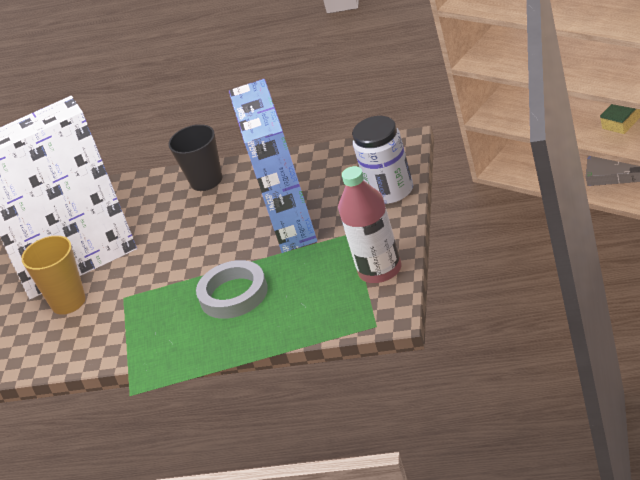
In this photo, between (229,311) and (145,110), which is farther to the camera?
(145,110)

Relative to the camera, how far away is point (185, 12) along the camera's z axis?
4.78 meters

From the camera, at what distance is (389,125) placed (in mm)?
2668

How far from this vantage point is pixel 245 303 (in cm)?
259.1

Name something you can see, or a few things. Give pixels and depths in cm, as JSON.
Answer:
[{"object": "bottle", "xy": [368, 229], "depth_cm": 251.7}, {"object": "cup", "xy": [197, 156], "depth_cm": 282.3}]

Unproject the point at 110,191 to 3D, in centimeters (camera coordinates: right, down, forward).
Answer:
(-33.3, -7.7, 272.2)

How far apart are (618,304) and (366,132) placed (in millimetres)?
968

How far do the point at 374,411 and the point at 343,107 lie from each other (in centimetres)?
108.4

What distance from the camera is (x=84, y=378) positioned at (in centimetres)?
257.7

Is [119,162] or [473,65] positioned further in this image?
[119,162]

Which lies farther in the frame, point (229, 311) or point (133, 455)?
point (133, 455)

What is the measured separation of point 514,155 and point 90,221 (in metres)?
1.40

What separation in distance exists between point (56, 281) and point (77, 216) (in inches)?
4.79

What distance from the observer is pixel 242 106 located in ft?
8.66

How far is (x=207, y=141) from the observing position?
2.88m

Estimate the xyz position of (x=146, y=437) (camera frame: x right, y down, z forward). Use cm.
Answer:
(-35.1, 40.0, 346.4)

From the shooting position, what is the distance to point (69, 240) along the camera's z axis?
8.781 ft

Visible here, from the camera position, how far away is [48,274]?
264.5 cm
